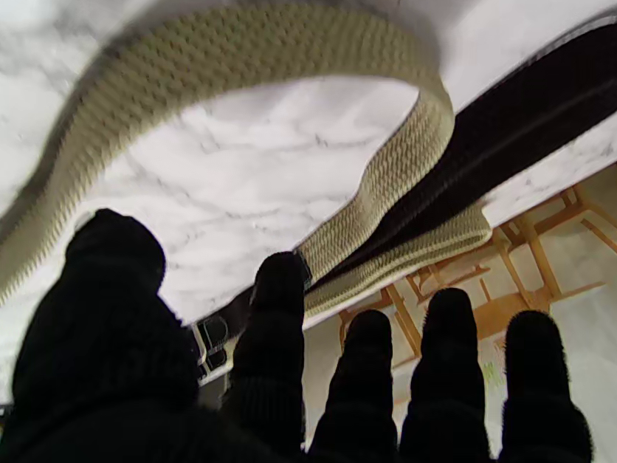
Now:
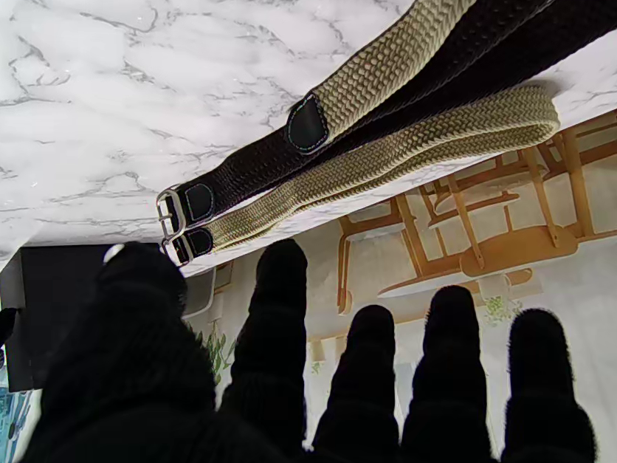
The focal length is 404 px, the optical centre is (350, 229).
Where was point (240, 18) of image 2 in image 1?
[242, 225]
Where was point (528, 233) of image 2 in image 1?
[505, 301]
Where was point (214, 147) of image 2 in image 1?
[226, 291]
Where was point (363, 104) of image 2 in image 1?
[334, 256]
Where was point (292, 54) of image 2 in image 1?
[278, 232]
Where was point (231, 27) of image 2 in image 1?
[236, 231]
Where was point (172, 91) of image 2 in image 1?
[196, 268]
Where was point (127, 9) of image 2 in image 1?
[170, 239]
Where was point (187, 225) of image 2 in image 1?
[207, 351]
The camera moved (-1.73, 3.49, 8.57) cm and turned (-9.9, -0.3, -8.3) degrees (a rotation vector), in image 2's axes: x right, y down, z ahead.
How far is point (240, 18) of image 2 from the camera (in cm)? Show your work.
In image 1: (242, 225)
Lens distortion: small
Corrected for the turn = (242, 225) rotated by (9.9, 0.3, 8.3) degrees = (249, 139)
Parallax in y = 139 − 18 = 121 px
Pixels from centre = 139 − 229 = -90 px
Depth = (focal length × move down − pixels from centre × move ahead) / parallax = (404 × 3.49 − (-90) × 8.57) / 121 = (1409.96 − (-771.3)) / 121 = 2181.26 / 121 = 18.0 cm
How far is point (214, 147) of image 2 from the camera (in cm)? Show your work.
In image 1: (226, 291)
Lens distortion: small
Corrected for the turn = (226, 291) rotated by (9.9, 0.3, 8.3) degrees = (227, 203)
Parallax in y = 203 − 147 = 56 px
Pixels from centre = 203 − 229 = -26 px
Depth = (focal length × move down − pixels from centre × move ahead) / parallax = (404 × 3.49 − (-26) × 8.57) / 56 = (1409.96 − (-222.82)) / 56 = 1632.78 / 56 = 29.2 cm
